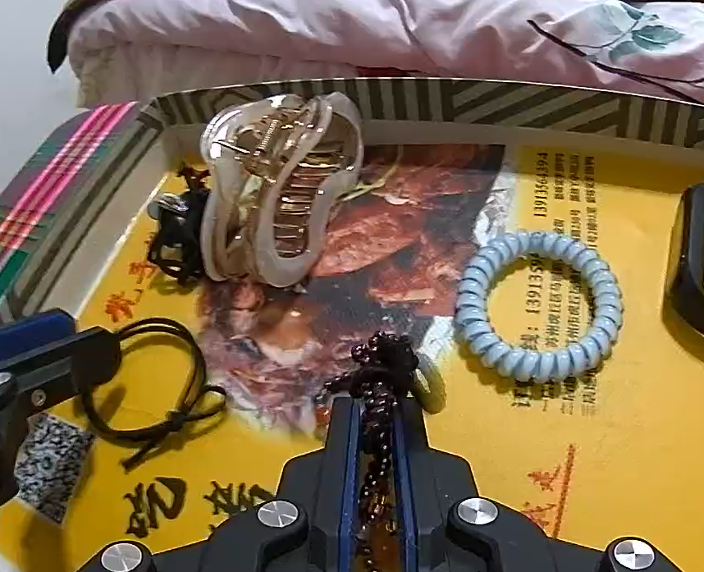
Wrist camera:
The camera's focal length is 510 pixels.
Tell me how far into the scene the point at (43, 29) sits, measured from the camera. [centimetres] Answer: The point at (43, 29) sits about 106.5 cm away.
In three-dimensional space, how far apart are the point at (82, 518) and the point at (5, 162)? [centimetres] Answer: ~134.1 cm
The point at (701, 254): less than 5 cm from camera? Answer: nope
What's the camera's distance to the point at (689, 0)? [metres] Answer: It's about 0.365 m away.
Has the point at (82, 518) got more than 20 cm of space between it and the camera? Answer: nope
